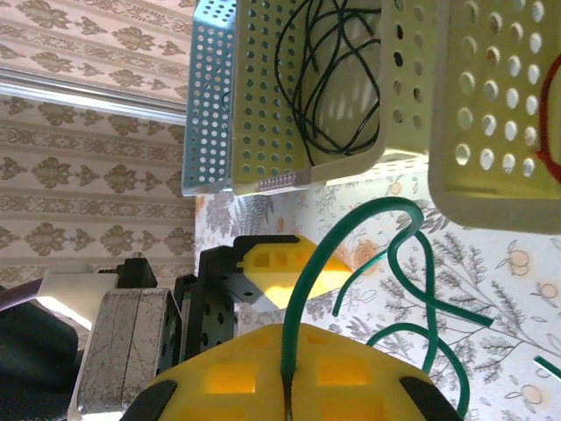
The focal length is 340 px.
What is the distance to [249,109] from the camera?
35.0 cm

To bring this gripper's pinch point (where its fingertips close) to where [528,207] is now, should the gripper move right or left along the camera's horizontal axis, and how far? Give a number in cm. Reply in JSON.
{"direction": "right", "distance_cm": 7.6}

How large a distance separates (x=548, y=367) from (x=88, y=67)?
0.826 meters

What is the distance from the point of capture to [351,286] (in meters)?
0.302

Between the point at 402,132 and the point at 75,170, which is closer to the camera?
the point at 402,132

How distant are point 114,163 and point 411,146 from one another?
0.763 m

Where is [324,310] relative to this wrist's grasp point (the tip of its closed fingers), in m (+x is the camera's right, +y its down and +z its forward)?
(0.040, 0.063, 0.241)

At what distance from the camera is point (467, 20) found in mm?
139

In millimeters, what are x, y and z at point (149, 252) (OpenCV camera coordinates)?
(-309, 97, 790)

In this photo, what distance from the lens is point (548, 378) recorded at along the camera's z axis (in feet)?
0.554

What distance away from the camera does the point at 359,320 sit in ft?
0.950

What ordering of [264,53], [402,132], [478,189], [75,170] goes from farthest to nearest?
[75,170], [264,53], [402,132], [478,189]

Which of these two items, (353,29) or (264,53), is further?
(264,53)

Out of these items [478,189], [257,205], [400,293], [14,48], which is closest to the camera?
[478,189]

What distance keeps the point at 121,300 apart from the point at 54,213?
0.723 meters

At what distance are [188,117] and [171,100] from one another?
0.351 m

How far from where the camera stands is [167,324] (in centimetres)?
13.5

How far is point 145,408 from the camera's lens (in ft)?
0.181

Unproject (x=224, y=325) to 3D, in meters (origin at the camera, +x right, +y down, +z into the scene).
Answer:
(-0.033, 0.066, 0.196)

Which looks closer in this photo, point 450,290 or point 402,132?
point 402,132

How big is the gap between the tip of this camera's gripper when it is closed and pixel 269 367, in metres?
0.026

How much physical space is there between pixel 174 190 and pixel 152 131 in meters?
0.156

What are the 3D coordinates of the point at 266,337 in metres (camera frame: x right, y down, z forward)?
(-0.004, 0.030, 0.081)

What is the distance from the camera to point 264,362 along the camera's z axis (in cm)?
7.0

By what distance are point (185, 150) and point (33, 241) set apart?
419mm

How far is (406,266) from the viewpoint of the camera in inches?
9.86

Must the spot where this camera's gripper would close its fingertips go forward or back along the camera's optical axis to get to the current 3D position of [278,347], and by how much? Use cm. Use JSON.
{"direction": "back", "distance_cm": 1.7}
